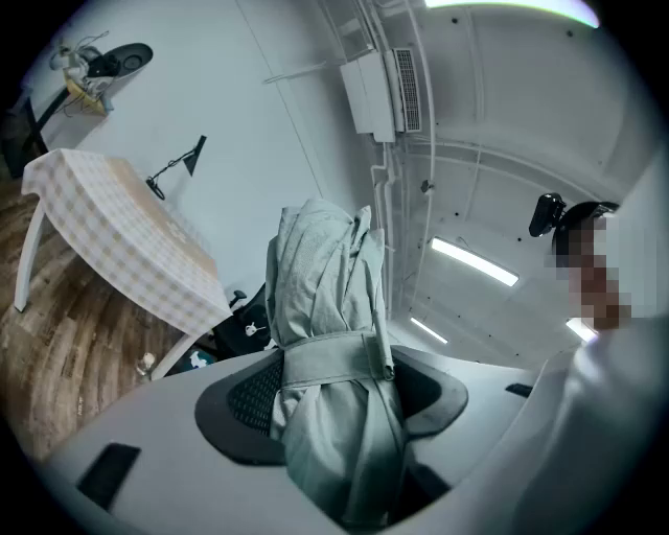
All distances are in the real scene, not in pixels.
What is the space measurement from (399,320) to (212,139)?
5.158m

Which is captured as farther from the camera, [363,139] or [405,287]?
[405,287]

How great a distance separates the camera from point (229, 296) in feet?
5.096

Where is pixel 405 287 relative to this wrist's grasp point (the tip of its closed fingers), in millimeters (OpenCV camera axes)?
(1700, 474, 3485)

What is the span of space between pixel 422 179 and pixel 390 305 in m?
2.751

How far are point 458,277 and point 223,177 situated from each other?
3597 millimetres

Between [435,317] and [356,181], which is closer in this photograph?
[356,181]

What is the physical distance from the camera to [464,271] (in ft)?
7.340

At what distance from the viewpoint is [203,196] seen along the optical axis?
1.046m

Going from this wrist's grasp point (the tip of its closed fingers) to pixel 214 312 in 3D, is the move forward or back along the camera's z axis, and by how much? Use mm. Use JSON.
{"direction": "forward", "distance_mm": 482}

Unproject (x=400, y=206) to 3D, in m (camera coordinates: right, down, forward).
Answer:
(0.915, -0.822, 1.995)

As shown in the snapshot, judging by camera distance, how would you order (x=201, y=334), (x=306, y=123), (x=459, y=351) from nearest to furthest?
(x=201, y=334) → (x=306, y=123) → (x=459, y=351)

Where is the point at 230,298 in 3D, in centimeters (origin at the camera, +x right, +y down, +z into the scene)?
(-116.4, 36.3, 156.8)

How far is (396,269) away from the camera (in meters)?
2.763

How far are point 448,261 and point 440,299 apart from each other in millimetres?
1119

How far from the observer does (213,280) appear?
2.547 feet

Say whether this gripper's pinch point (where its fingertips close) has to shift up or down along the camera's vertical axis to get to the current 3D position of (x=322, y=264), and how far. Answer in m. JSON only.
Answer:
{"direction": "up", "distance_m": 0.054}

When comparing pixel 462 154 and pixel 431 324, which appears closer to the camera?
pixel 462 154

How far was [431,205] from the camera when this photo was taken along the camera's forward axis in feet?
5.090

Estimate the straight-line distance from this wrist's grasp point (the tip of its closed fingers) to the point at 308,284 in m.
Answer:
0.048

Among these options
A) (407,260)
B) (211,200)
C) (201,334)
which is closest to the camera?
(201,334)

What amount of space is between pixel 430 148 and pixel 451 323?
3.660 metres

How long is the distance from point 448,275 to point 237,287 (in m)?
3.350

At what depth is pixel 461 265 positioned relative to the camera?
2233mm

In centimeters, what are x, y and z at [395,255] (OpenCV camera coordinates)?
(100.0, -17.3, 246.4)

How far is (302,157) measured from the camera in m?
1.426

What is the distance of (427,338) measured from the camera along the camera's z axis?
3915mm
